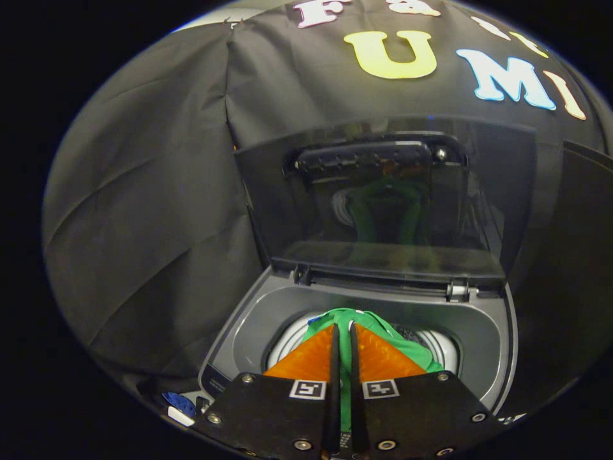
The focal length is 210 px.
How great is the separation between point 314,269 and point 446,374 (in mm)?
280

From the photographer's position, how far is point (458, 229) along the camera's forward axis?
19.7cm

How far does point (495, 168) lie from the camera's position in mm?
137

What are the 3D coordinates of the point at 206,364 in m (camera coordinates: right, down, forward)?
(-0.165, 0.219, 0.220)

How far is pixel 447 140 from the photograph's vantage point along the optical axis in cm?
15.2

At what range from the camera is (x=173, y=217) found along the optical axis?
568 mm

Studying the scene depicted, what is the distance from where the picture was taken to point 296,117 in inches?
24.52

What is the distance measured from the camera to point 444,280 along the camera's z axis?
23.3 centimetres

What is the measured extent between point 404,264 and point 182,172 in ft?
2.214

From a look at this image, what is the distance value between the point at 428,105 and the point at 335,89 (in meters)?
0.315

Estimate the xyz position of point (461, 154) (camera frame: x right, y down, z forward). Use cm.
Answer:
(14.6, -9.0, 15.0)

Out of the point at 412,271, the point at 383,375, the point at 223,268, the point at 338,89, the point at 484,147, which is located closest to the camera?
the point at 383,375

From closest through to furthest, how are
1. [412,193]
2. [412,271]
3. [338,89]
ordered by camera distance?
[412,193] < [412,271] < [338,89]

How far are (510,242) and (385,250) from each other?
0.172 metres

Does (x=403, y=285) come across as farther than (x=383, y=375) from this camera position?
Yes

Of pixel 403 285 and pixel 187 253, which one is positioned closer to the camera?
pixel 403 285

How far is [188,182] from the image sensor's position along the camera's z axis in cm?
58.3

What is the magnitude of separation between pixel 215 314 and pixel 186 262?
0.881ft

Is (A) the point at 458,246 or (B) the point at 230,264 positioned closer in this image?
(A) the point at 458,246

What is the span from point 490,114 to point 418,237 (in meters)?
0.666

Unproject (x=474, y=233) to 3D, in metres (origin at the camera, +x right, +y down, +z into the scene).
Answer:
(0.195, 0.003, 0.188)

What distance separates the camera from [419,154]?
17.4 cm

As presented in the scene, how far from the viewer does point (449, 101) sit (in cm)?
43.8
